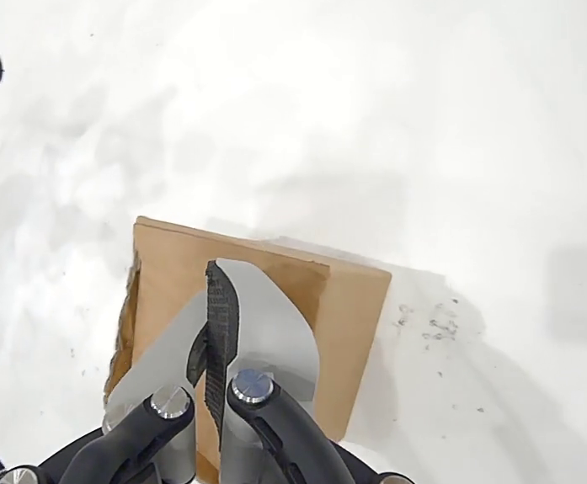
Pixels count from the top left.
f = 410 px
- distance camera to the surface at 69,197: 32 centimetres
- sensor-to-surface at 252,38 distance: 24 centimetres
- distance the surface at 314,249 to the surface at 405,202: 5 centimetres
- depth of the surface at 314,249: 21 centimetres
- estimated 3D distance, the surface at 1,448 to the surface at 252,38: 43 centimetres
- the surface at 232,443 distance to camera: 7 centimetres
